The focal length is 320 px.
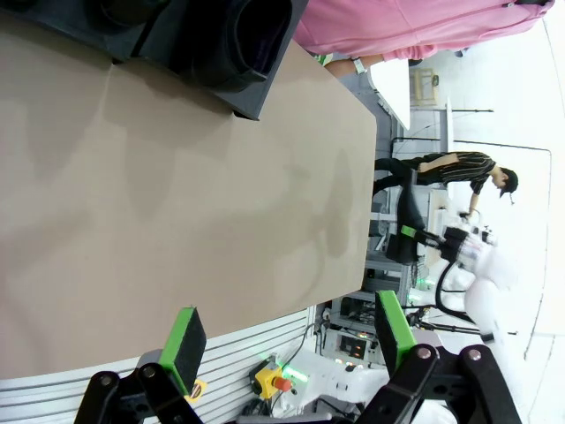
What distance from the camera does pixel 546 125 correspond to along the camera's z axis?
3.029 m

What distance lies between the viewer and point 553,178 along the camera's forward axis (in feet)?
9.771

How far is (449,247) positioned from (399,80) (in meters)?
0.933

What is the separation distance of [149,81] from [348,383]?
0.860 metres

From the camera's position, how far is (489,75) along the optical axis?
11.348 feet

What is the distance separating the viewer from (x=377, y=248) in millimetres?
3494

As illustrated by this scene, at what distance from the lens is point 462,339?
278.2 centimetres

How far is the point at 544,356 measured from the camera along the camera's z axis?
2.801 meters

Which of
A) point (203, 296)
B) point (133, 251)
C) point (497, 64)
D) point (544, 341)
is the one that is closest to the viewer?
point (133, 251)

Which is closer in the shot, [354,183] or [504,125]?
[354,183]

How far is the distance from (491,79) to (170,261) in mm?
4688

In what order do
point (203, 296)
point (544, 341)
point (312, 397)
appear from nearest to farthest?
point (203, 296)
point (312, 397)
point (544, 341)

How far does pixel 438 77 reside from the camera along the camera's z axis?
3.871 meters

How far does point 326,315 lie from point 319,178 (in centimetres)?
230.6

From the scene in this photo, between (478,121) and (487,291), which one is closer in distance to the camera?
(487,291)

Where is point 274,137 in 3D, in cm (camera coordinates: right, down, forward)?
(-1.7, -15.2, 59.8)

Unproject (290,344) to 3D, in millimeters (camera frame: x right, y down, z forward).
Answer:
(24, 405, 965)

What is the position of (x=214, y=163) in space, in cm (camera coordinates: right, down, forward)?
(-10.7, -8.2, 48.2)

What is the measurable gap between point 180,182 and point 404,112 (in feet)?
4.354

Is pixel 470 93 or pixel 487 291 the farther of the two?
pixel 470 93

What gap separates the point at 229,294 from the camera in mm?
533

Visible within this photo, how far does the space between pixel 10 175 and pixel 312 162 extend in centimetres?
60.2

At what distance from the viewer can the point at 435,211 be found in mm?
2376
